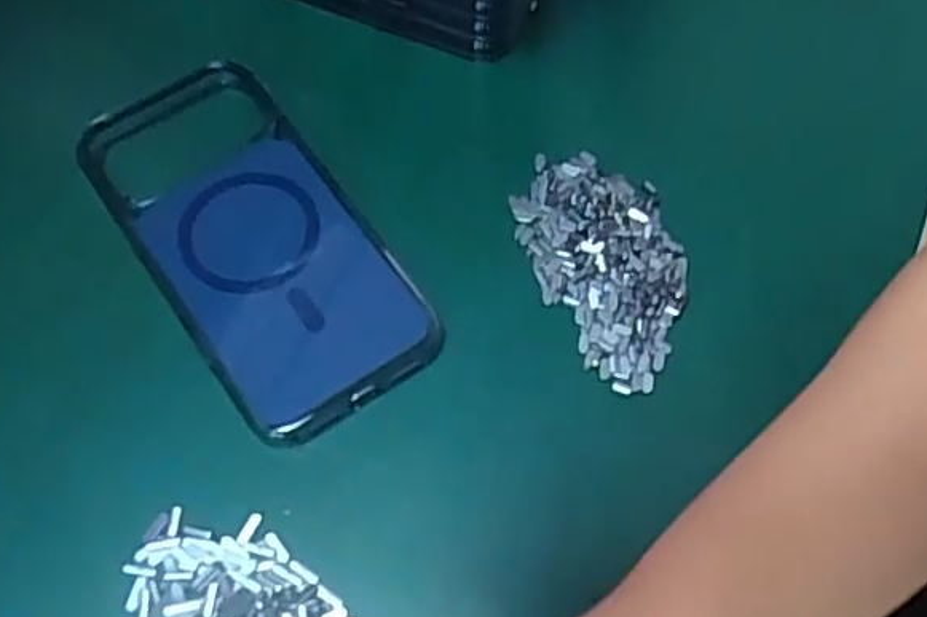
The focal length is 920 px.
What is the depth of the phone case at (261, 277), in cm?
36.0
